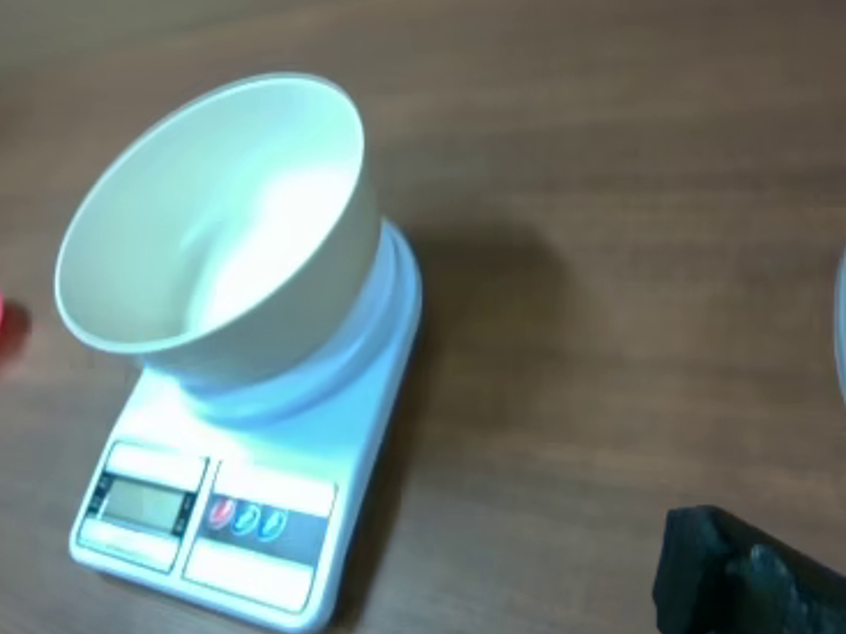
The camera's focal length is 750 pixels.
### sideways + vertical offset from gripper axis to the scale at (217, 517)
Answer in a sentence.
The in-plane displacement from the gripper axis to the scale at (217, 517) amounts to 4.8 cm to the left and 17.5 cm down.

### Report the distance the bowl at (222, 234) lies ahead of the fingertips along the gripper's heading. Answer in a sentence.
The axial distance from the jaws to the bowl at (222, 234) is 32.3 cm.

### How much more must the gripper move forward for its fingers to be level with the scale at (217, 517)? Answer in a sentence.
Measured along the approach axis, the fingertips are short of the scale at (217, 517) by 19.1 cm.

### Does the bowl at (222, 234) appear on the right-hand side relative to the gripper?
no

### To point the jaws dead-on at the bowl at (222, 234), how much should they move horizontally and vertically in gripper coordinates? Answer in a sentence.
The alignment correction needed for the bowl at (222, 234) in the gripper frame is 5.7 cm to the left and 8.9 cm down.

